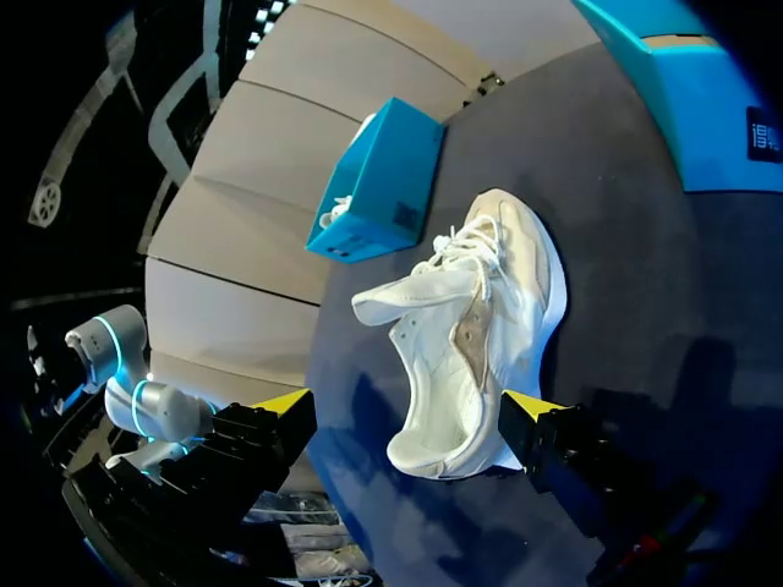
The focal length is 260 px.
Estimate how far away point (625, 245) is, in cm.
16.2
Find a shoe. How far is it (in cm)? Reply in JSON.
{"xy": [480, 308], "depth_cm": 17.0}
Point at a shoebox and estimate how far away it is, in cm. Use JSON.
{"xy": [384, 170], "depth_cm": 40.4}
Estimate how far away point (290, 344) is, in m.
1.70
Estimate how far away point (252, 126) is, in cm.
128.1
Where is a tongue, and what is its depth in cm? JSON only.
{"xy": [382, 305], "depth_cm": 16.4}
